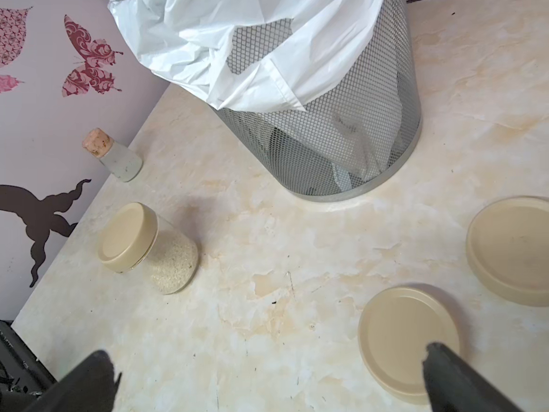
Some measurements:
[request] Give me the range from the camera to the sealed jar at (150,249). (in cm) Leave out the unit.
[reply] 39.4
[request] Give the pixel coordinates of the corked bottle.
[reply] (116,154)
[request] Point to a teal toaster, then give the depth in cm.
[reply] teal toaster not visible
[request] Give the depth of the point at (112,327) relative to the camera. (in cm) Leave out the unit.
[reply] 49.4
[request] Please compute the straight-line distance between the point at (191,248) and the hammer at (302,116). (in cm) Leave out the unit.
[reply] hammer not found
